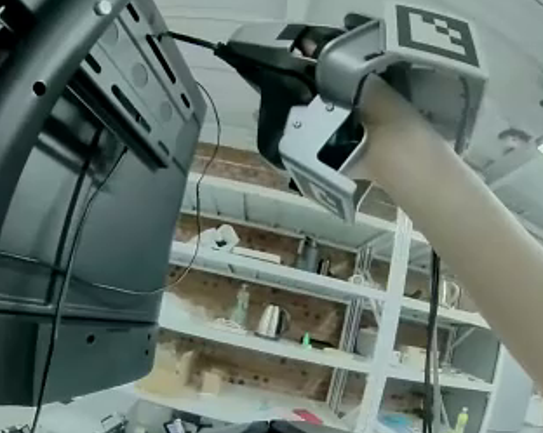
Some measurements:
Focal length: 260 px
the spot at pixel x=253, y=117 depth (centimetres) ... 256
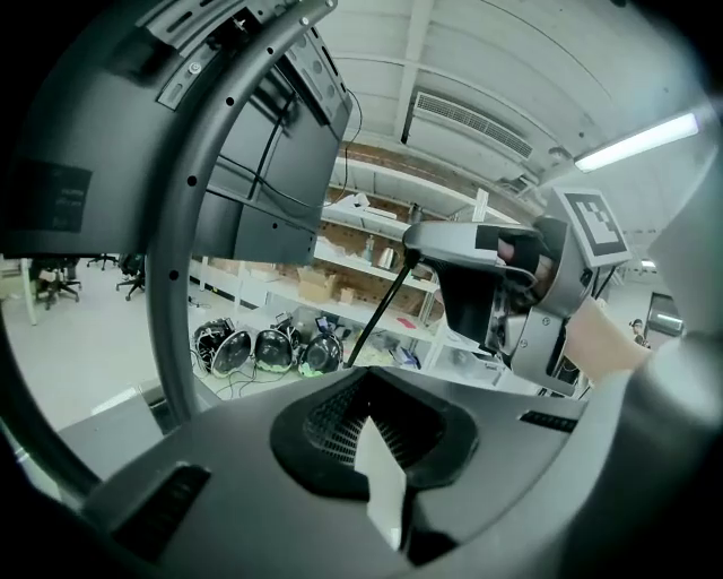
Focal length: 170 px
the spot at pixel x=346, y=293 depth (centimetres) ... 164
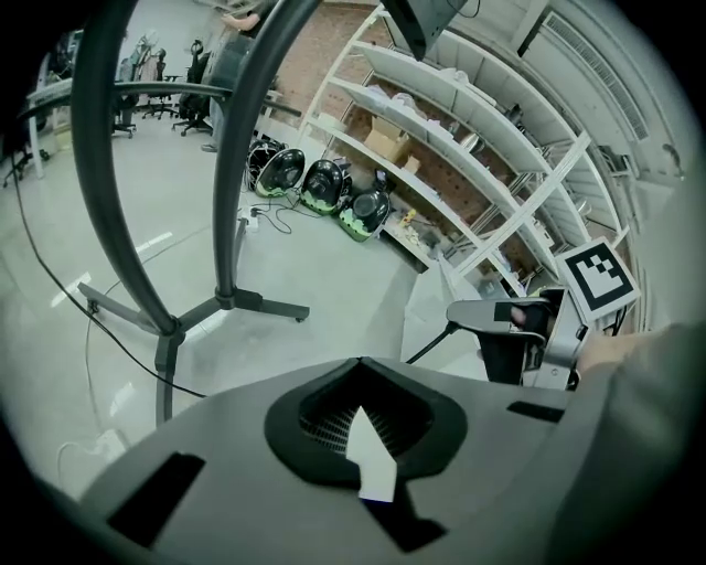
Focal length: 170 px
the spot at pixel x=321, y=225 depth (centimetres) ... 125
